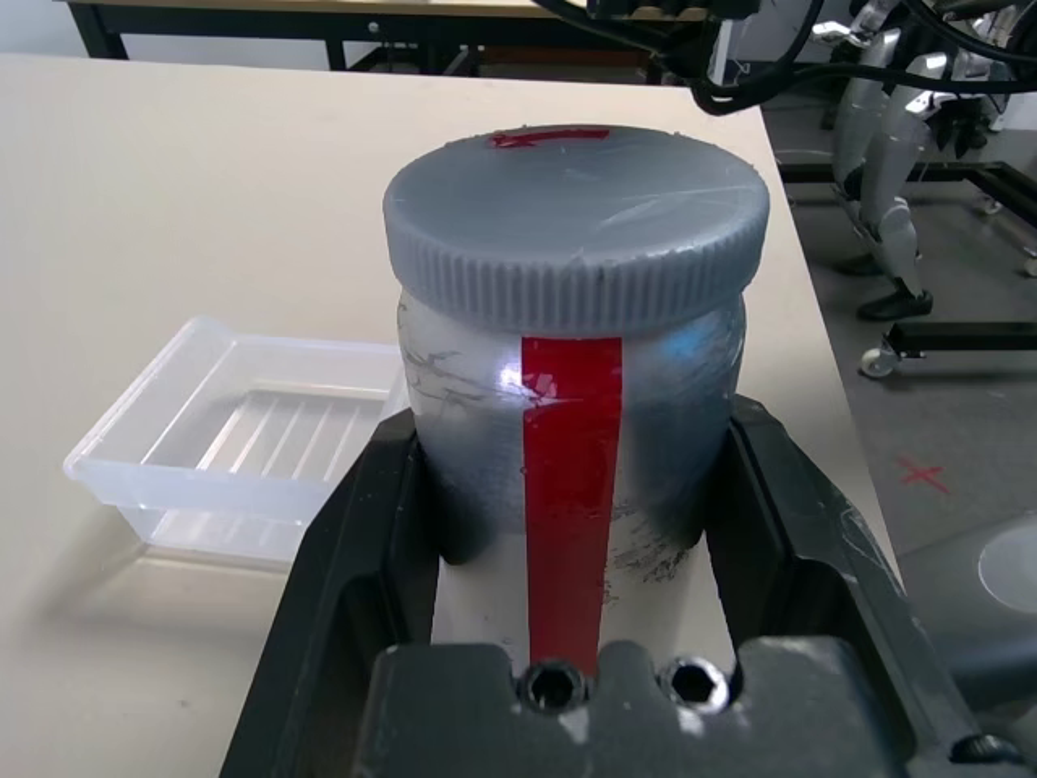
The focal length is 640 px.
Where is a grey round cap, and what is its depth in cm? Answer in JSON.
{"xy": [585, 230], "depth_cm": 7.5}
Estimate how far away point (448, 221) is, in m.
0.079
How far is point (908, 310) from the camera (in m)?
1.531
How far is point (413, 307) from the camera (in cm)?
8.7
